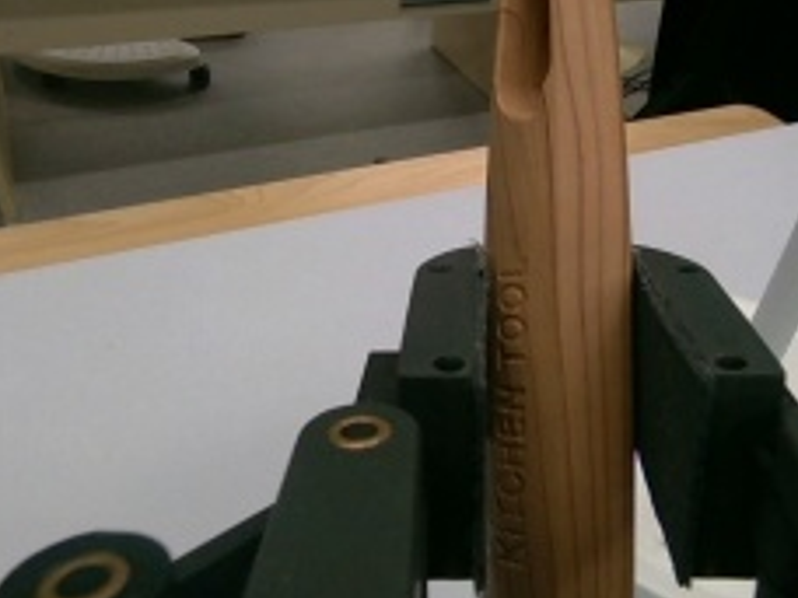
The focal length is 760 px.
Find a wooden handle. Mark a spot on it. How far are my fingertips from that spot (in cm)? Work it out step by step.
Where the fingertips would meet: at (541, 319), depth ~ 11.4 cm
Wooden handle: at (561, 540), depth ~ 9.1 cm
Forward = object depth - fingertip depth = 9.1 - 11.4 = -2.3 cm
Right of the fingertips ~ 0.1 cm
Down from the fingertips ~ 2.5 cm
Distance = sqrt(forward**2 + right**2 + down**2) = sqrt((-2.3)**2 + 0.1**2 + 2.5**2) = 3.4 cm
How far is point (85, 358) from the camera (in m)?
0.371
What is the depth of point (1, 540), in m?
0.292
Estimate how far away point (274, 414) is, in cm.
35.6
